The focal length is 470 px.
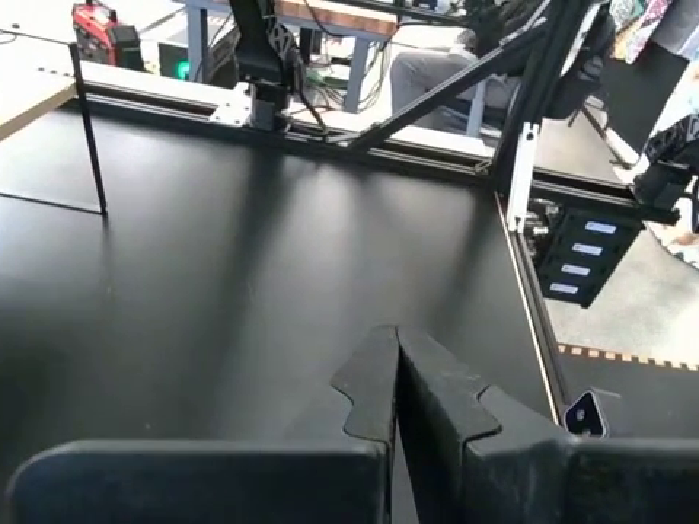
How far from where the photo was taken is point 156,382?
0.373 m

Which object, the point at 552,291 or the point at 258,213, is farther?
the point at 552,291

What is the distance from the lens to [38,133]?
2.093ft

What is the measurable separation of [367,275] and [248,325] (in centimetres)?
14.5

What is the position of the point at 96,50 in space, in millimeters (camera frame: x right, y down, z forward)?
(-1440, -1208, 2691)

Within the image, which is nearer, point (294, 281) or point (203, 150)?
point (294, 281)

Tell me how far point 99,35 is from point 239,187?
2.646 metres

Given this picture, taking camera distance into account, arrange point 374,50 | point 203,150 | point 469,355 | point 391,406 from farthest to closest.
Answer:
point 374,50 → point 203,150 → point 469,355 → point 391,406

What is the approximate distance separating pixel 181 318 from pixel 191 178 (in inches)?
9.65

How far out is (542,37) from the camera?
0.591 meters

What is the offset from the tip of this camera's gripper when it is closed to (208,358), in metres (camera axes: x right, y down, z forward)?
(-0.130, 0.062, 0.289)

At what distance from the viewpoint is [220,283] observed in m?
0.469

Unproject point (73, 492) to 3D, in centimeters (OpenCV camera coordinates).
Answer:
(-2.0, 1.7, 3.4)

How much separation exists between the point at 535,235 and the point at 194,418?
0.615 m

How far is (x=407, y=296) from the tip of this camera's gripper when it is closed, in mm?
392

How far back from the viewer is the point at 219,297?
454 millimetres

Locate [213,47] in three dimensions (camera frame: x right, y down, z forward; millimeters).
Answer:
(-555, -876, 1928)

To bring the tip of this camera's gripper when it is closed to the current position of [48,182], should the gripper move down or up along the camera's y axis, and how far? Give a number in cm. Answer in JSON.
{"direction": "up", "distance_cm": 11.3}

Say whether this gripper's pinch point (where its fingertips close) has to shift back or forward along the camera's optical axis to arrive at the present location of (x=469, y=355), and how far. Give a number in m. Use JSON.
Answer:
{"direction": "forward", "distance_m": 0.335}

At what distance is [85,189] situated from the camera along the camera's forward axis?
55.6 centimetres

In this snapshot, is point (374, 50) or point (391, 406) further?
point (374, 50)

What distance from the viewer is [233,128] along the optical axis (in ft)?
2.307

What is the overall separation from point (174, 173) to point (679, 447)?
2.104 ft

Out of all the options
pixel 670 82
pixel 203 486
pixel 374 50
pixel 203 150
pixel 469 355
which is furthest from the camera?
pixel 670 82

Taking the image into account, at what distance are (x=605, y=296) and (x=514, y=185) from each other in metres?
1.660

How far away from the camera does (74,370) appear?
370 mm

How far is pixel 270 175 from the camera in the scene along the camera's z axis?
64.4cm
